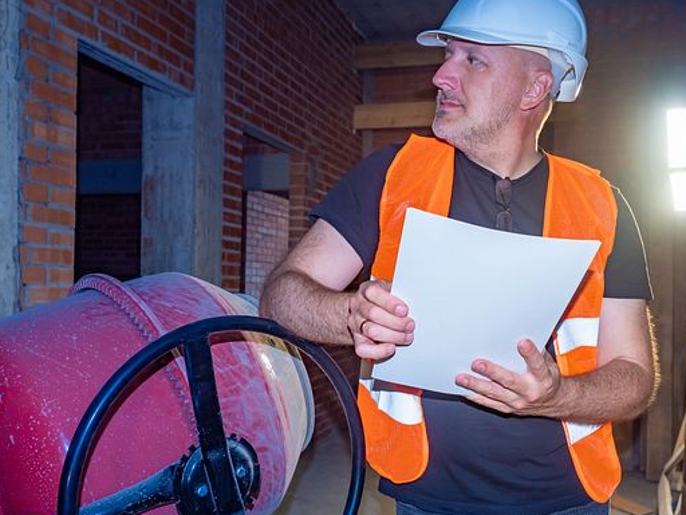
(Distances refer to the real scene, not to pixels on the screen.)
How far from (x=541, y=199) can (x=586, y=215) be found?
11cm

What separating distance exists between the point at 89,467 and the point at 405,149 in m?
0.93

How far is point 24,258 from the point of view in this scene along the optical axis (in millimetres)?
2938

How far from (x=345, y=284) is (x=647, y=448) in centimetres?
491

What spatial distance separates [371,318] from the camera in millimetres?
1046

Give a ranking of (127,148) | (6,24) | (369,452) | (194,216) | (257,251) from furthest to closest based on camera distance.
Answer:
(257,251)
(127,148)
(194,216)
(6,24)
(369,452)

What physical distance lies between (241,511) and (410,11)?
644 cm

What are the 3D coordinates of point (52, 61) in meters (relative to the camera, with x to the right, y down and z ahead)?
(-1.34, -0.90, 3.10)

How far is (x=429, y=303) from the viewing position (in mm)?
1021

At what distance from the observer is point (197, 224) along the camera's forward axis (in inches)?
169

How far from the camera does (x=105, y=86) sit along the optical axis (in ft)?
25.5

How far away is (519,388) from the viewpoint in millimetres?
1092

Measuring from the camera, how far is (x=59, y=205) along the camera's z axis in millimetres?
3125

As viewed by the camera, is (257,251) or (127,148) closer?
(127,148)

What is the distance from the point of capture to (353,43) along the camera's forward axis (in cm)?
730

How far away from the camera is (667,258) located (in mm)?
5791

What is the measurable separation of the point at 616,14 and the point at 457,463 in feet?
20.9

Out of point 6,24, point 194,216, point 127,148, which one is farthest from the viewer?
point 127,148

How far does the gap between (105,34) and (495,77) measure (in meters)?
2.61

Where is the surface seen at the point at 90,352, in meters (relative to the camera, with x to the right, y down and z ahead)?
(-0.42, 0.16, 1.09)

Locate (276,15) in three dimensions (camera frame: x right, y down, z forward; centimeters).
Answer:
(-54, -198, 544)

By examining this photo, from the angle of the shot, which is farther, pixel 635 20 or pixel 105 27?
pixel 635 20

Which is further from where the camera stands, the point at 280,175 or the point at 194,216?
the point at 280,175
